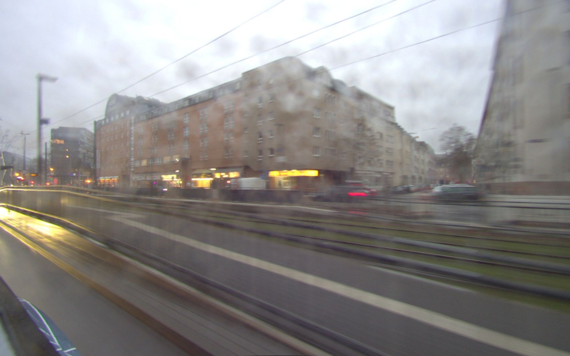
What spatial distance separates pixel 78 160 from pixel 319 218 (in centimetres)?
4450

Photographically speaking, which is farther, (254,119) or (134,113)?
(134,113)

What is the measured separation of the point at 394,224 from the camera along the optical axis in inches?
424

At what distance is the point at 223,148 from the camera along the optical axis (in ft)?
176

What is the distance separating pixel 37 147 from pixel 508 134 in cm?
3416

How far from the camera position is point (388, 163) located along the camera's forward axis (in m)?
65.8

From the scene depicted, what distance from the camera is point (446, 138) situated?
169ft

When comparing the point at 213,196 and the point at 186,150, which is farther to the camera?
the point at 186,150

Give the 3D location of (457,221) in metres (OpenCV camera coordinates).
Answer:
(7.04, 1.74, 11.81)

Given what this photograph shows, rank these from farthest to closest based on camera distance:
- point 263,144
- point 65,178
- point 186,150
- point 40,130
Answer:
point 186,150 > point 65,178 > point 263,144 > point 40,130

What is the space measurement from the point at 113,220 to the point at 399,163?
68854 millimetres

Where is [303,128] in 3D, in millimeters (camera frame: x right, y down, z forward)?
(3143, -6472, 41000)

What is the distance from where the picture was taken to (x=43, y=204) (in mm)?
8856

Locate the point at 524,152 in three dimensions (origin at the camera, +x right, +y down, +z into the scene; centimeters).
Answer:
(1601, -153, 1947)

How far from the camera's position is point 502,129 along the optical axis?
31.0 meters

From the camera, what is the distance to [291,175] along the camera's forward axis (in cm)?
4230

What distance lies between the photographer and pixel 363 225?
10.9m

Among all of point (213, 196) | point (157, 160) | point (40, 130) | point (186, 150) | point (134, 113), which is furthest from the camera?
point (134, 113)

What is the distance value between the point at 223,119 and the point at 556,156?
4580 centimetres

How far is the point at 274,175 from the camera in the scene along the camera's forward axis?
44.5 meters

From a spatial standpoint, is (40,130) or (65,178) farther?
(65,178)

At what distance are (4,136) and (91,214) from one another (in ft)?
57.7

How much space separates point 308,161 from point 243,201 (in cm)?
2294
